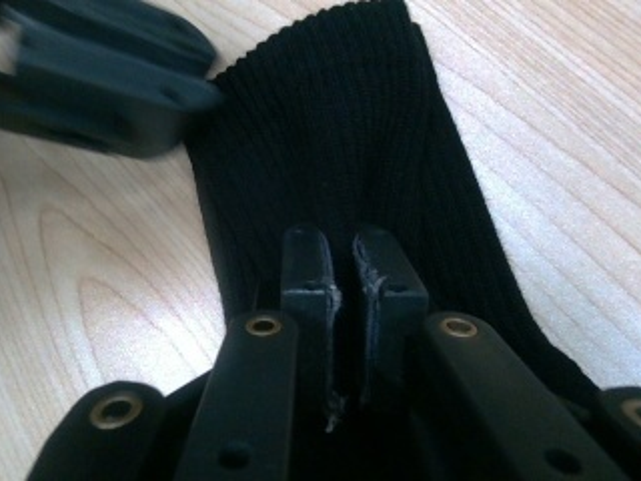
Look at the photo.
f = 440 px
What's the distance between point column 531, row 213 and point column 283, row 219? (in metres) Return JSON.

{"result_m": 0.065}

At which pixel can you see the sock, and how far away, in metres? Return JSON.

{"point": [339, 129], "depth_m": 0.101}

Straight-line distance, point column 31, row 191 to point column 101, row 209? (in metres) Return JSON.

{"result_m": 0.027}

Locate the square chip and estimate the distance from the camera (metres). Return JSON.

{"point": null, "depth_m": null}

